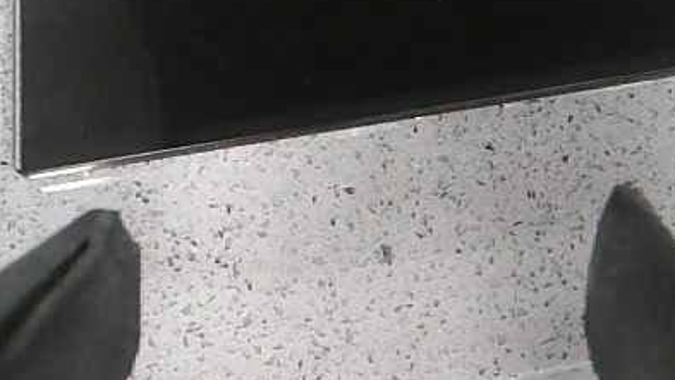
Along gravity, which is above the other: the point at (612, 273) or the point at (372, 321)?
point at (612, 273)

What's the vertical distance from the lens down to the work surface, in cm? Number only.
25.7

